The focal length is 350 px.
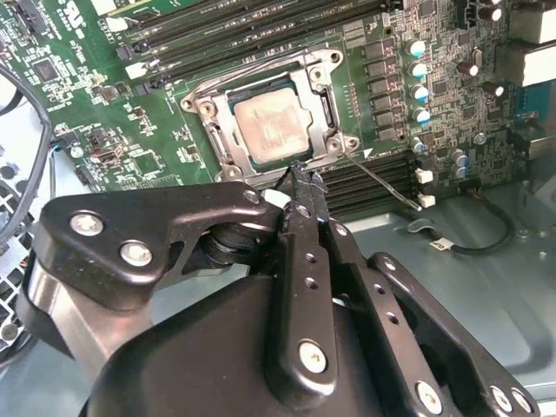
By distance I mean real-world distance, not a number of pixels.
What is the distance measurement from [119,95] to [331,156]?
14.1 centimetres

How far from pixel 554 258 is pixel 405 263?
0.255 feet

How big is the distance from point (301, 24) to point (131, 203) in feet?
0.51

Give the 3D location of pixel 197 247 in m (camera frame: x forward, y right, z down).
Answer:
(0.107, -0.024, 0.012)

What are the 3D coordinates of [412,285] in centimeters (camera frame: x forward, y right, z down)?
(10.7, 4.2, 2.4)

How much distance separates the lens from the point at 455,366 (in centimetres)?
8.8

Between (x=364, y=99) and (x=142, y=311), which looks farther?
(x=364, y=99)

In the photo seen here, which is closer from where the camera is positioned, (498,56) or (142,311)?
(142,311)

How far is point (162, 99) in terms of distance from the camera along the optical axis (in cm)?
21.5

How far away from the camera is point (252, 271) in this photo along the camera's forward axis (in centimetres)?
11.3

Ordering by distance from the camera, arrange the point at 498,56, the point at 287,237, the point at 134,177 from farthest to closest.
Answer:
1. the point at 134,177
2. the point at 498,56
3. the point at 287,237

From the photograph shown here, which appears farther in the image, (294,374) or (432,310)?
(432,310)

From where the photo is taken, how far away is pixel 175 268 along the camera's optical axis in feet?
0.30

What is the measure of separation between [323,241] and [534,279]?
139 millimetres

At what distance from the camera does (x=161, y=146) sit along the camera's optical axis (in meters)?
0.23

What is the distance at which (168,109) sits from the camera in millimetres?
218

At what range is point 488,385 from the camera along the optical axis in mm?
79

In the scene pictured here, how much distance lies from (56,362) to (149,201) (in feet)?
0.74

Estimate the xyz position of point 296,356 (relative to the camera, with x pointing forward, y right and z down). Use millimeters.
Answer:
(61, 4, 26)

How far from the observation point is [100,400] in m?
0.05

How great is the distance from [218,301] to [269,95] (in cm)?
15.7

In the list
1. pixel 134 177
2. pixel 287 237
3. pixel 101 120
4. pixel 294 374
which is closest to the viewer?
pixel 294 374

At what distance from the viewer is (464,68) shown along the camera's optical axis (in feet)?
0.65
